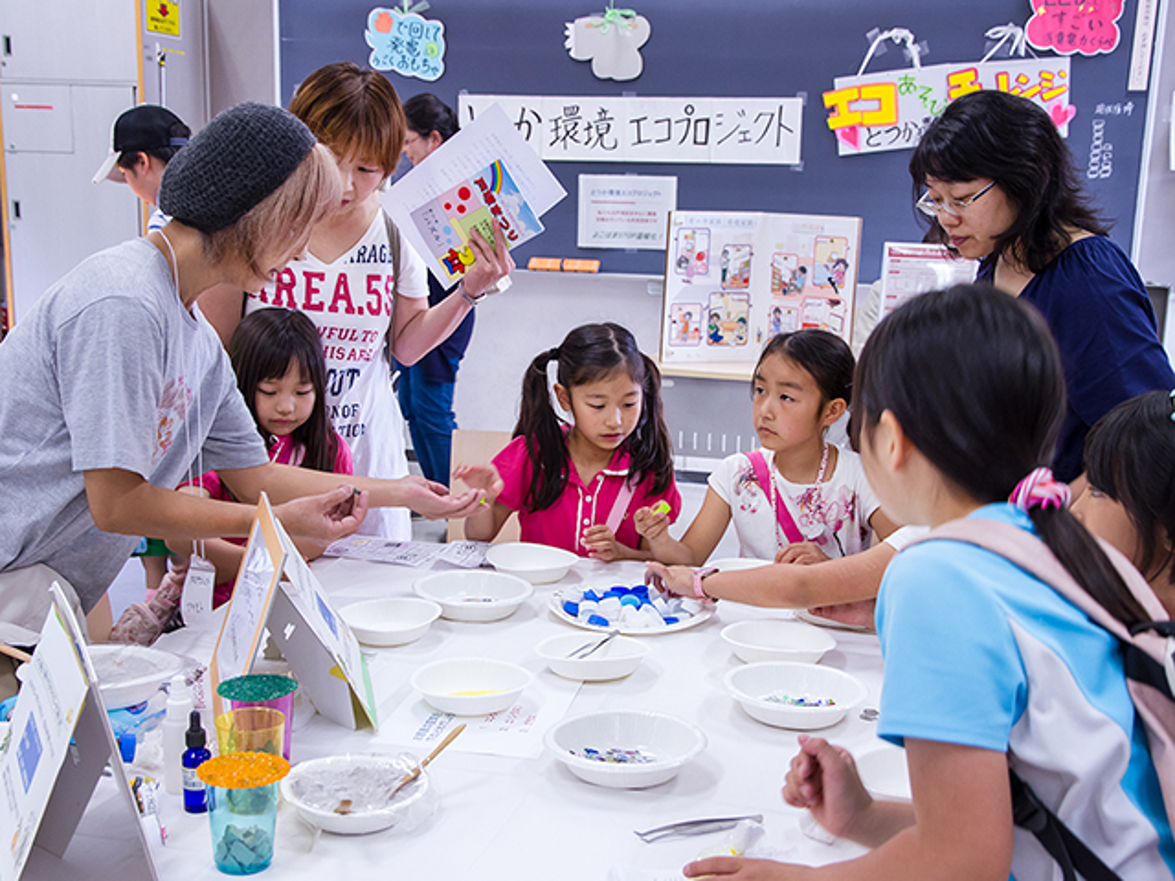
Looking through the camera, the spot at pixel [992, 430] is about 44.3 inches away.
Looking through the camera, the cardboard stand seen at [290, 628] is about 57.5 inches away.
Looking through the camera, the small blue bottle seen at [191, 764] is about 52.8 inches away.
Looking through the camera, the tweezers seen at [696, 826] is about 51.9 inches away.
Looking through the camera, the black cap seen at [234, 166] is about 63.2 inches away.
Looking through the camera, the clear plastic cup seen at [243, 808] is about 49.1 inches away.
